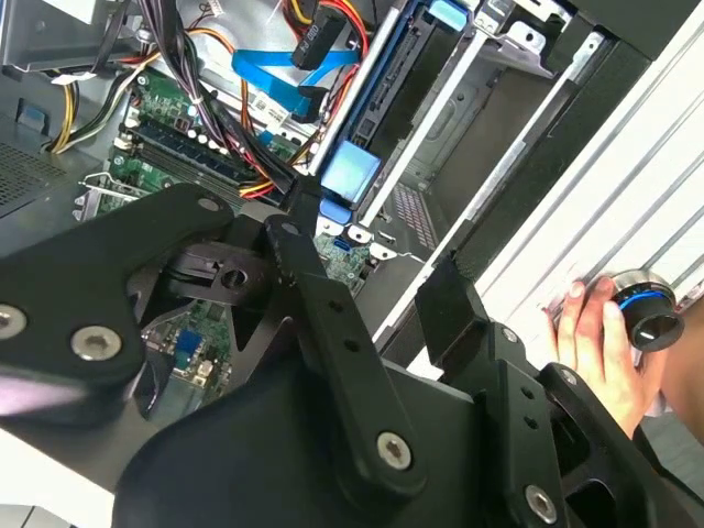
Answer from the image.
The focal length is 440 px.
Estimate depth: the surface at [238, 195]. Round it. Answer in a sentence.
From the viewpoint of this photo, the surface at [238, 195] is 37 centimeters away.

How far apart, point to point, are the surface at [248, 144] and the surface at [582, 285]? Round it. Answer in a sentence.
From the surface at [248, 144] to the surface at [582, 285] it is 34 centimeters.

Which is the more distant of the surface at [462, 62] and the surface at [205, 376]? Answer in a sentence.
Out of the surface at [462, 62] and the surface at [205, 376], the one further from the camera is the surface at [205, 376].

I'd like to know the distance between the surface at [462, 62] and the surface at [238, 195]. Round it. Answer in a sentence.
The segment joining the surface at [462, 62] and the surface at [238, 195] has a length of 23 centimeters.

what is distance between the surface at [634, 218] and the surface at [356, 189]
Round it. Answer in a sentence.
As the crow flies, the surface at [634, 218] to the surface at [356, 189] is 31 centimeters.

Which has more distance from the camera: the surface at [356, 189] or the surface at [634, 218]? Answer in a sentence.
Depth comparison of the surface at [634, 218] and the surface at [356, 189]: the farther is the surface at [634, 218].

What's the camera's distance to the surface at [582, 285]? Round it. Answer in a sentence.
From the lens, the surface at [582, 285] is about 43 centimeters away.

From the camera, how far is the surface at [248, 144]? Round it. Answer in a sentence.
In camera coordinates, the surface at [248, 144] has a depth of 29 centimeters.

